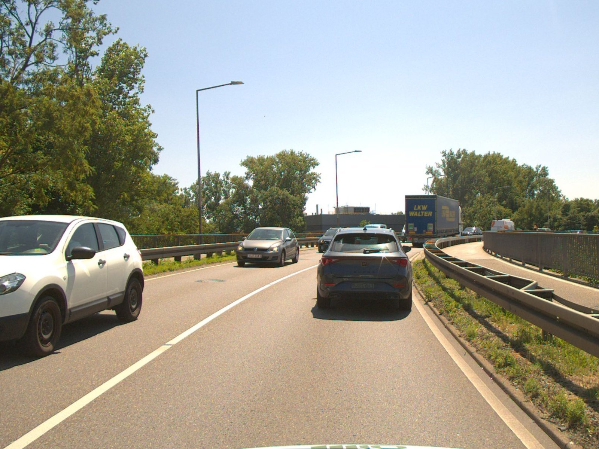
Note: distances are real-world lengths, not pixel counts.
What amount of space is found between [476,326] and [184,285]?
926cm

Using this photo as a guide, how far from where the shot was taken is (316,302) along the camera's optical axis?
11225 mm

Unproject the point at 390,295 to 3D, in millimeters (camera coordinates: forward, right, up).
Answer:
(9800, 1480, -1100)

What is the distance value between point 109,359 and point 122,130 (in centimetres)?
1659

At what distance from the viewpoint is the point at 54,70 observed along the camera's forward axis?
17.5 meters

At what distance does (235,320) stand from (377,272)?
2397 millimetres

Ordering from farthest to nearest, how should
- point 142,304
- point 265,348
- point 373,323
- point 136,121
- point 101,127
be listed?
point 136,121
point 101,127
point 142,304
point 373,323
point 265,348

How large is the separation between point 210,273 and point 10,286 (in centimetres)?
1266

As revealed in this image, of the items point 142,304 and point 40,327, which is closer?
point 40,327

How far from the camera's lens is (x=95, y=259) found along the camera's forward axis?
8.32 metres

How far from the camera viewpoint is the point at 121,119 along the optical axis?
2271cm

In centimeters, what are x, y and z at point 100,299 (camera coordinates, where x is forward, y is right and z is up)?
(836, -271, -97)

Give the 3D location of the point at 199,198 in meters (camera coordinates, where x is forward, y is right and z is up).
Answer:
(32.51, -5.31, 1.32)

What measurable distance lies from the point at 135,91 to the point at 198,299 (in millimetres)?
15146

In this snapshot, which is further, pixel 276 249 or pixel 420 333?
pixel 276 249

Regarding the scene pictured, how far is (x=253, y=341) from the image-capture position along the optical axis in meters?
7.88

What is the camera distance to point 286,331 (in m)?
8.52

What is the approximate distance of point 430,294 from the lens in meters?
11.9

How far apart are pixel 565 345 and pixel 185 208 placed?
1097 inches

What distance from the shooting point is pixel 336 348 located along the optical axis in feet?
24.3

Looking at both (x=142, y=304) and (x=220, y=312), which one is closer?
(x=142, y=304)

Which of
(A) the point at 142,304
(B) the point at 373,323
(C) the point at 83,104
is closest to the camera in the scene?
(B) the point at 373,323

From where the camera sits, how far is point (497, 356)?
20.9ft
